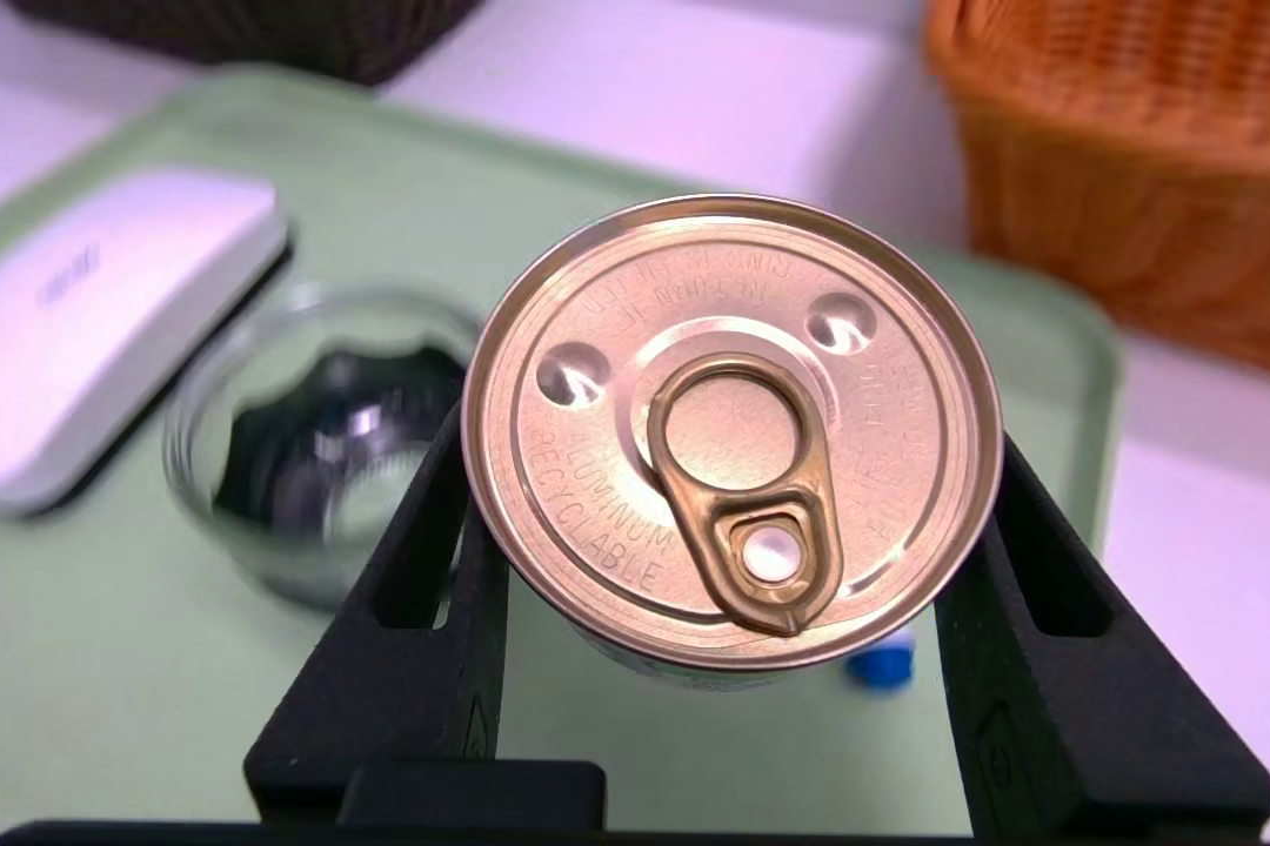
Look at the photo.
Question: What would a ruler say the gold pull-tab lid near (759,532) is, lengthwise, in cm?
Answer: Roughly 3.5 cm.

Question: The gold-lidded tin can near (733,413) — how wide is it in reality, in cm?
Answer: I'd estimate 6.8 cm.

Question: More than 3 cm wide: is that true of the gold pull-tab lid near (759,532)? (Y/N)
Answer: N

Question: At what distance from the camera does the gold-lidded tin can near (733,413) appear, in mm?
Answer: About 96 mm.

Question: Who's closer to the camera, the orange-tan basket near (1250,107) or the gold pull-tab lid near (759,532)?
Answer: That's the gold pull-tab lid.

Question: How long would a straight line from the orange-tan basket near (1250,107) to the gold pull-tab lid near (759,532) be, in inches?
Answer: About 13.4 in.

